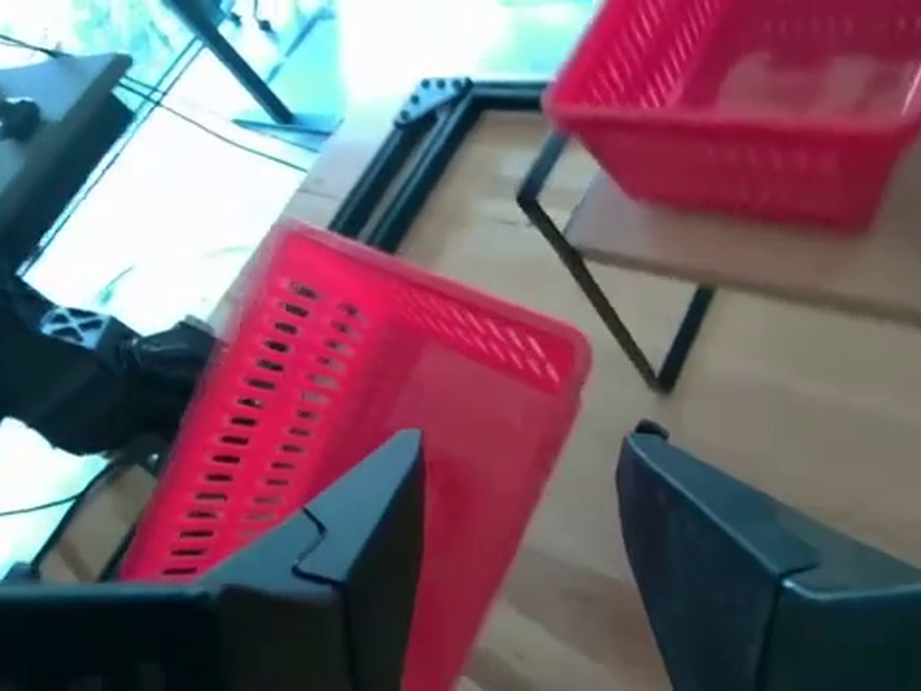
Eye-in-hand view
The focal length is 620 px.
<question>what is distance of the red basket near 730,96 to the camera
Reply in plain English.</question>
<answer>27.5 cm.</answer>
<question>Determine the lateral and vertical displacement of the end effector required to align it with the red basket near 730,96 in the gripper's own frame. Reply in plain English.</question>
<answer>Approximately 10.7 cm to the right and 6.4 cm up.</answer>
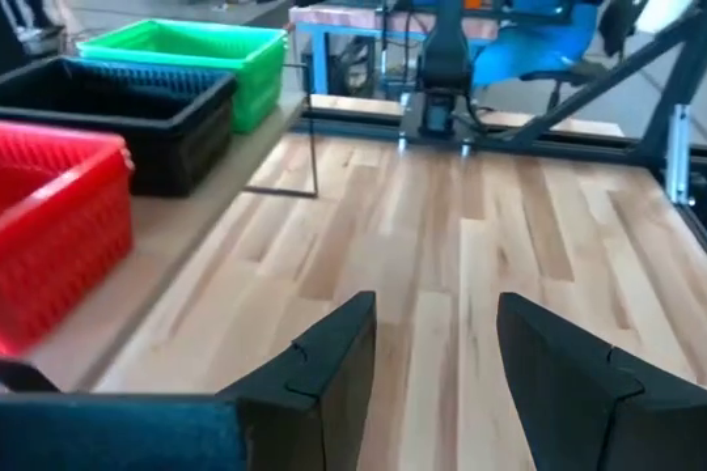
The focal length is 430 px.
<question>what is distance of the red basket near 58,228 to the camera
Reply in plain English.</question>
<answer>19.3 cm.</answer>
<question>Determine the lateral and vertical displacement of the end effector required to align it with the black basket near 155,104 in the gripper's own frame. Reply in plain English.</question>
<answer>Approximately 23.7 cm to the left and 4.1 cm up.</answer>
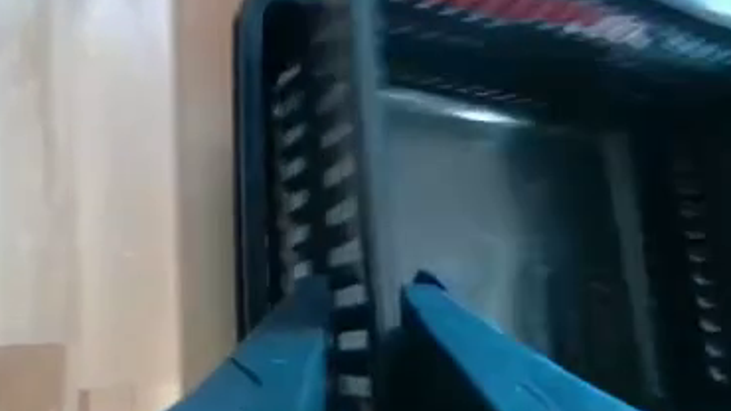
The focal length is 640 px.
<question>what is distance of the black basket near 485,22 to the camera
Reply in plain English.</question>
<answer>14.4 cm.</answer>
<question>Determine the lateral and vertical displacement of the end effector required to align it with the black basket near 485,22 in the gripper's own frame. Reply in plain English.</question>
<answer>Approximately 3.0 cm to the right and 4.1 cm up.</answer>
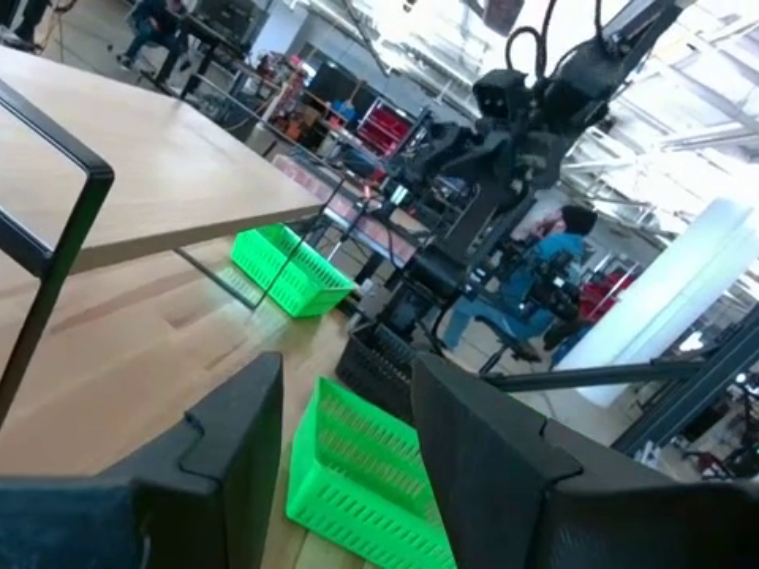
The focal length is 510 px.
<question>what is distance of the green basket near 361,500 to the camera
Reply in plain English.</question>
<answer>33.1 cm.</answer>
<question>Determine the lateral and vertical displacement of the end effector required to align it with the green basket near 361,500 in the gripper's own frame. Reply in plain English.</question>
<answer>Approximately 2.2 cm to the right and 18.6 cm down.</answer>
